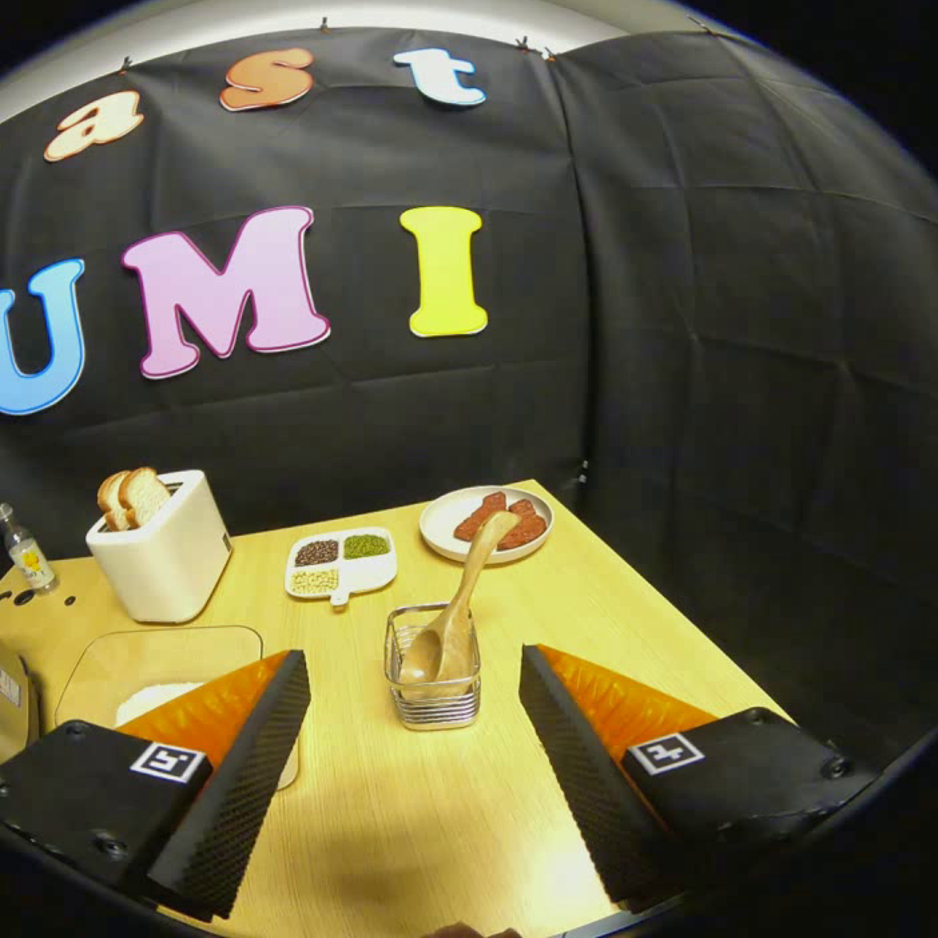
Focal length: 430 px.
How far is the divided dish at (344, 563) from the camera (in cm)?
60.4
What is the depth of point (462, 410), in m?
0.85
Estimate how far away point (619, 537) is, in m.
0.94
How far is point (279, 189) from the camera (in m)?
0.60
